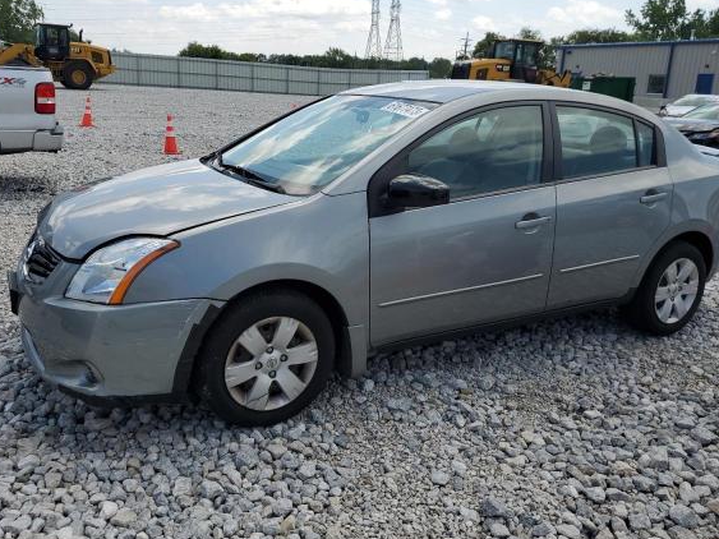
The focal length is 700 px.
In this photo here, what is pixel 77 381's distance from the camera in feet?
10.0

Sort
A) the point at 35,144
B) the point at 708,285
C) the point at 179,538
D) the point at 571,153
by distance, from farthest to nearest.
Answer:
the point at 35,144
the point at 708,285
the point at 571,153
the point at 179,538

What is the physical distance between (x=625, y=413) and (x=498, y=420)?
0.73 meters

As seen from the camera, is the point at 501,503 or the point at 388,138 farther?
the point at 388,138

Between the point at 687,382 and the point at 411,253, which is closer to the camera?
the point at 411,253

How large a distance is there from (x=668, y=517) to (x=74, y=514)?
8.03 ft

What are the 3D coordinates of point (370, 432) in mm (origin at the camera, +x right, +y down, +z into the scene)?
(57, 811, 3469)

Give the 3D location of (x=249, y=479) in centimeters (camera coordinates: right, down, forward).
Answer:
(-48, 92, 304)

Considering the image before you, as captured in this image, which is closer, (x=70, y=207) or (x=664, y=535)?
(x=664, y=535)

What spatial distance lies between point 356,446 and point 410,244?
1.03 metres

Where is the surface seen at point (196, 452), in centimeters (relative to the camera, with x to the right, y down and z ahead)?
(-75, 84, 320)

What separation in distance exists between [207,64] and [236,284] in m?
43.0

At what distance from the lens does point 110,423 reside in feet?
11.1

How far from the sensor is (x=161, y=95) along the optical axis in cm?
3174

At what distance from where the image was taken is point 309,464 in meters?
3.16

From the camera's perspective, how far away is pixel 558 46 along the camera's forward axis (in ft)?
163

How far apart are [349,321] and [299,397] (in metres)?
0.45

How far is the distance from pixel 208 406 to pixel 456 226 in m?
1.55

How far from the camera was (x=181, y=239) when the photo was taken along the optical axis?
3072mm

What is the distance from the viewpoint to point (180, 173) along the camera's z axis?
13.3 ft

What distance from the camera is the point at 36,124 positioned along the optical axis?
25.8 ft

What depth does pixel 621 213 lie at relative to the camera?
4.25 meters

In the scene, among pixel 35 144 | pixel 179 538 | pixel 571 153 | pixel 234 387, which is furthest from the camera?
pixel 35 144
